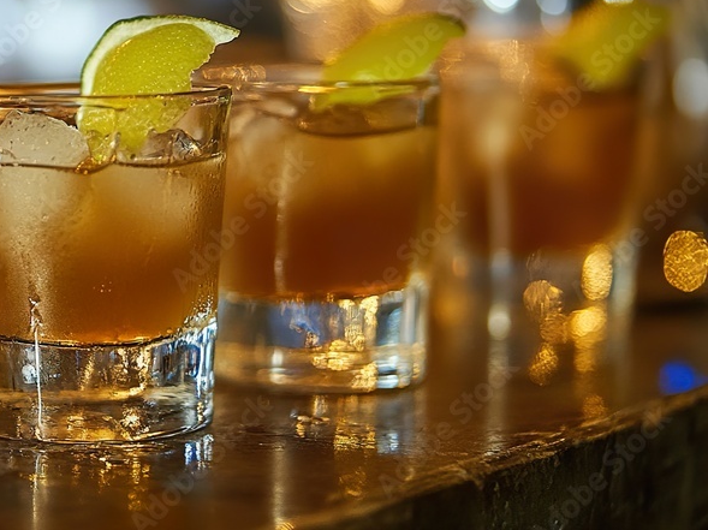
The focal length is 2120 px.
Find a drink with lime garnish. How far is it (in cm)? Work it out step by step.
Location: (85, 240)
Edge pixels: (53, 439), (118, 24)
Apparent span = √((118 − 53)² + (439 − 24)²) = 420 px
Physical span ≈ 11.0 cm
Depth = focal length × physical span / apparent span = 2120 × 11.0 / 420 = 55.5 cm
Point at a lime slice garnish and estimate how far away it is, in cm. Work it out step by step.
Location: (146, 73)
Edge pixels: (83, 132), (204, 18)
Apparent span = √((204 − 83)² + (132 − 18)²) = 166 px
Physical span ≈ 4.4 cm
Depth = focal length × physical span / apparent span = 2120 × 4.4 / 166 = 56.2 cm
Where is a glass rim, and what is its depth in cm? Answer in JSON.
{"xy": [59, 95], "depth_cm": 58.0}
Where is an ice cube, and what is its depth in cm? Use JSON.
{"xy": [37, 142], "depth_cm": 55.0}
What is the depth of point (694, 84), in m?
0.757
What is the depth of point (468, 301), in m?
0.744
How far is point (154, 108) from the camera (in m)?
0.550
